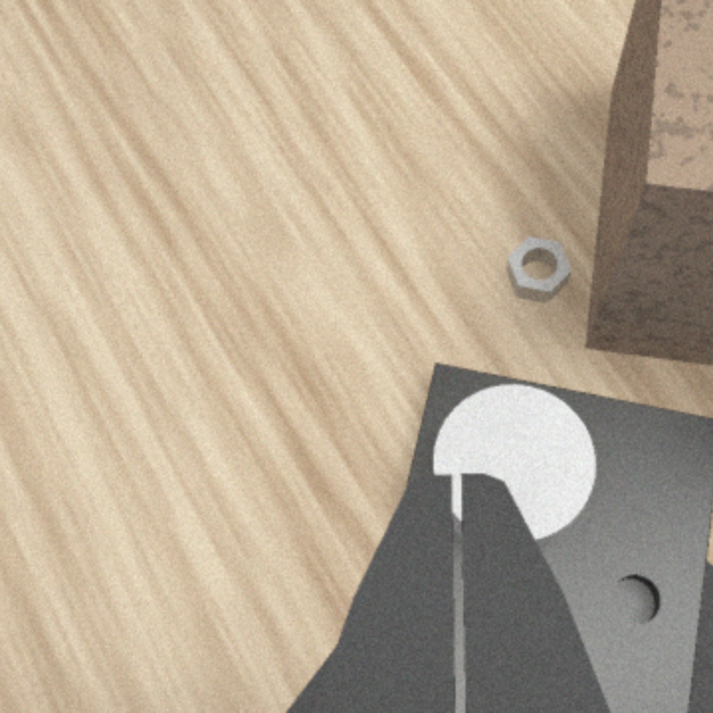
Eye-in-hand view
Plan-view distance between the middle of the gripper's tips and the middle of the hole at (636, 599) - 2in
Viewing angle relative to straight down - 22 deg
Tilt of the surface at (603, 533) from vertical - 90 deg
